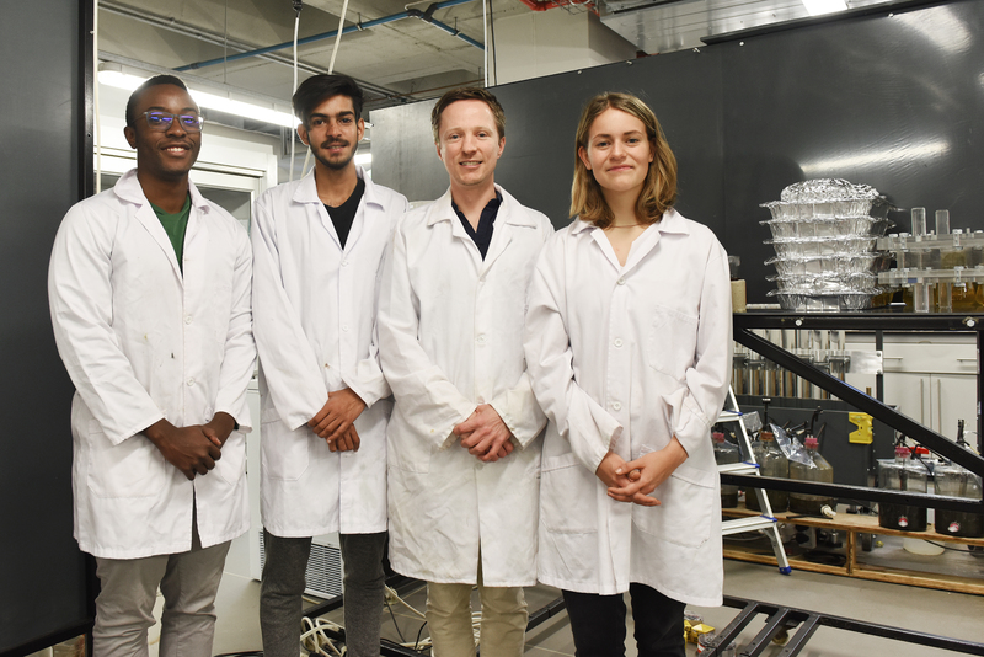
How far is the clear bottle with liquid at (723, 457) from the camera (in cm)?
356.2
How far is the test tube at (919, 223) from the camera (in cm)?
215.6
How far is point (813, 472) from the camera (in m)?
3.535
